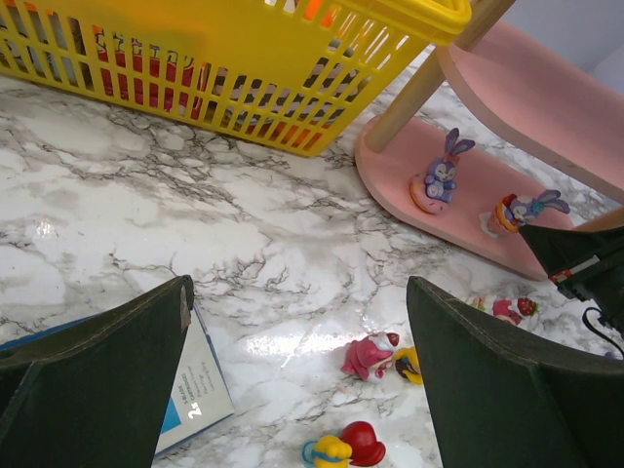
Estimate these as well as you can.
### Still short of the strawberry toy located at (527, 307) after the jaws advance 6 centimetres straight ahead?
Yes

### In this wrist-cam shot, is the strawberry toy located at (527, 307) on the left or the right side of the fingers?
right

